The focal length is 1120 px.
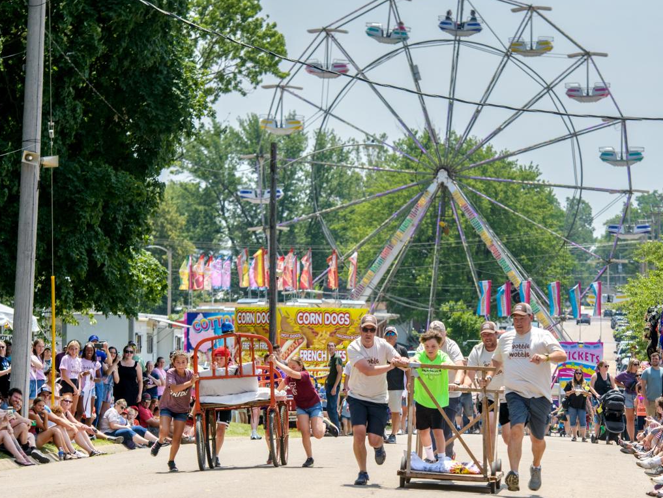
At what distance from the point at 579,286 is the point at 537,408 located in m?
42.3

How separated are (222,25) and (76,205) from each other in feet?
68.7

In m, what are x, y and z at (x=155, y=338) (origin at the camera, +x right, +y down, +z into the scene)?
(-8.69, 4.41, 55.26)

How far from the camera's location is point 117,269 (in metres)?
24.7

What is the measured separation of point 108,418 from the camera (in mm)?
21135

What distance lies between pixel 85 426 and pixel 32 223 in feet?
12.5

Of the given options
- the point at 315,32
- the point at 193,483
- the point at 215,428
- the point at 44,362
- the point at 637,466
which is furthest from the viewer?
the point at 315,32

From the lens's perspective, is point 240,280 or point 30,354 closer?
point 30,354

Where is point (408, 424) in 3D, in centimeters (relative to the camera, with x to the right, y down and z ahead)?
(80, 182, 1162)

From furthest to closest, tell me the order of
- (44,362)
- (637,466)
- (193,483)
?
1. (44,362)
2. (637,466)
3. (193,483)

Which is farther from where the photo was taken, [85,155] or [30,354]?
[85,155]

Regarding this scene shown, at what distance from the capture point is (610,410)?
2407cm

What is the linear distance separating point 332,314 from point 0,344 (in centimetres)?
1283

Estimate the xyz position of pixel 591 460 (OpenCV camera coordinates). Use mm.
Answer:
(4265, 3463, 18348)

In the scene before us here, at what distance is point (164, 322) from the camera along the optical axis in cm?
5347

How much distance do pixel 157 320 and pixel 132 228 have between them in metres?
27.7

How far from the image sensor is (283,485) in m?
12.1

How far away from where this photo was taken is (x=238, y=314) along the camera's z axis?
33.7m

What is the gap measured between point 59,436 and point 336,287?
36761mm

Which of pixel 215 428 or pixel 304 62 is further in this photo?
pixel 304 62

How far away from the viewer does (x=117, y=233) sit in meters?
24.5

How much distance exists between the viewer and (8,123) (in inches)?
922

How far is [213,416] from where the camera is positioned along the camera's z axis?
1451 cm
